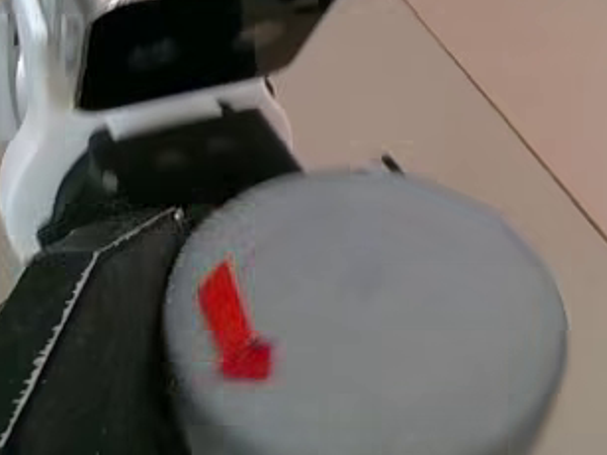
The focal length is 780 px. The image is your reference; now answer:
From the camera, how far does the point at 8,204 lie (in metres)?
0.16

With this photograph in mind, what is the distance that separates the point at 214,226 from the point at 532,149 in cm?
38.3

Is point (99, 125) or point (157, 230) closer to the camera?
point (157, 230)

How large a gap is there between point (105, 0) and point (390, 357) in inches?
2.31

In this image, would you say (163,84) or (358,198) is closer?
(358,198)

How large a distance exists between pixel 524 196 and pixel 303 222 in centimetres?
34.4

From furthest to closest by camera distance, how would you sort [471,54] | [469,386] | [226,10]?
[471,54], [226,10], [469,386]

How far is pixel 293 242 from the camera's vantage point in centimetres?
9.5

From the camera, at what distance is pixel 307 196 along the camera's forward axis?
10.2 cm

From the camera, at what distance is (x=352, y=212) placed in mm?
98

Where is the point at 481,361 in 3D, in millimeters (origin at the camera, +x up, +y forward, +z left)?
(-14, 81, -19)

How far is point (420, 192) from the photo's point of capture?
100 mm

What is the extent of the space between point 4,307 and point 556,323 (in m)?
0.06

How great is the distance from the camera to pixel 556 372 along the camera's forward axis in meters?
0.08

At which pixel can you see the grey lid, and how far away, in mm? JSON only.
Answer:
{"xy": [360, 293], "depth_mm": 88}

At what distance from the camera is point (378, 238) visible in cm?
9.4

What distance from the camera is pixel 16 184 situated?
15.4cm

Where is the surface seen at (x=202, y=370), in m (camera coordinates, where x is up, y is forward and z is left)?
(-0.015, 0.085, 0.010)
